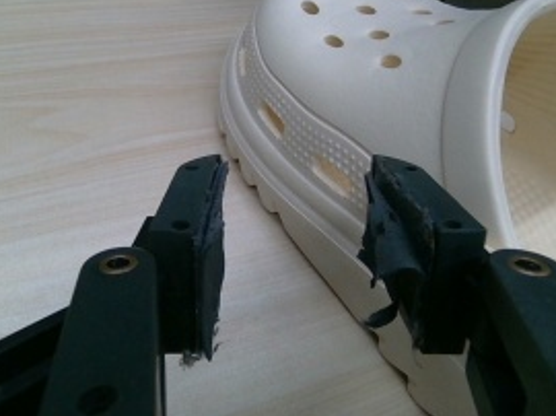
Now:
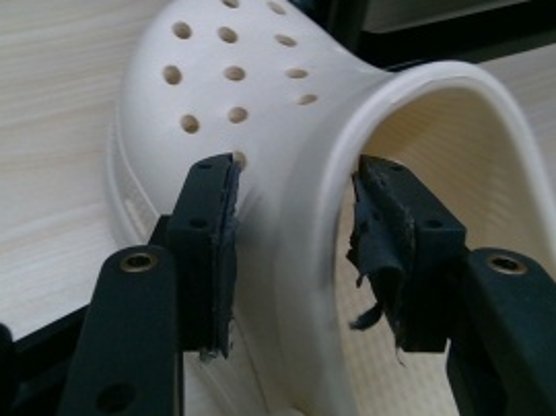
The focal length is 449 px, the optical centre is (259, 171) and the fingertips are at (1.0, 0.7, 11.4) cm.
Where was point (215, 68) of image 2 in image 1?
[347, 5]
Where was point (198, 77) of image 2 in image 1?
[334, 10]
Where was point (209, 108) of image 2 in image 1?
[349, 30]
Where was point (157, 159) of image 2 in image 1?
[306, 66]
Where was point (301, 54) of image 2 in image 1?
[418, 2]
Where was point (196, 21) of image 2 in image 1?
out of view
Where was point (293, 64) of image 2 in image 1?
[414, 7]
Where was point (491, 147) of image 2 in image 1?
out of view
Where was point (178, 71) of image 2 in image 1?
[315, 5]
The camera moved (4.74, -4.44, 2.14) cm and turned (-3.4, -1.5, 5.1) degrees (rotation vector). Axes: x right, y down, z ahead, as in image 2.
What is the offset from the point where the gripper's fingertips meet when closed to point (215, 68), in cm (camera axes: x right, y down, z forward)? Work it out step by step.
In image 1: (347, 5)
Lens distortion: small
Without the rotation = (347, 5) rotated by (3.4, 1.5, -5.1) degrees = (345, -35)
Parallax in x = 345 - 215 = 130 px
Pixels from centre = 345 - 259 = 86 px
Depth = (focal length × move right - pixels from centre × move ahead) / parallax = (449 × 4.74 - 86 × 2.14) / 130 = (2128.26 - 184.04) / 130 = 1944.22 / 130 = 15.0 cm
Right of the camera = (x - centre x) × depth / focal length = (215 - 259) × 15.0 / 449 = -1.5 cm
Down from the camera = (y - centre y) × depth / focal length = (68 - 171) × 15.0 / 449 = -3.4 cm
Offset = (right, down, depth) - fingertips = (-1.5, -3.4, 15.0) - (1.0, 0.7, 11.4) = (-2.5, -4.1, 3.6) cm
Would closing now pinch that exact spot? no
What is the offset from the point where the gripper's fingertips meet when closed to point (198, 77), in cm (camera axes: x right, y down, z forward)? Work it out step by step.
In image 1: (334, 10)
Lens distortion: small
Without the rotation = (334, 10) rotated by (3.4, 1.5, -5.1) degrees = (332, -28)
Parallax in x = 332 - 198 = 134 px
Pixels from centre = 332 - 259 = 73 px
Depth = (focal length × move right - pixels from centre × move ahead) / parallax = (449 × 4.74 - 73 × 2.14) / 134 = (2128.26 - 156.22) / 134 = 1972.04 / 134 = 14.7 cm
Right of the camera = (x - centre x) × depth / focal length = (198 - 259) × 14.7 / 449 = -2.0 cm
Down from the camera = (y - centre y) × depth / focal length = (77 - 171) × 14.7 / 449 = -3.1 cm
Offset = (right, down, depth) - fingertips = (-2.0, -3.1, 14.7) - (1.0, 0.7, 11.4) = (-3.0, -3.8, 3.3) cm
Would closing now pinch that exact spot? no
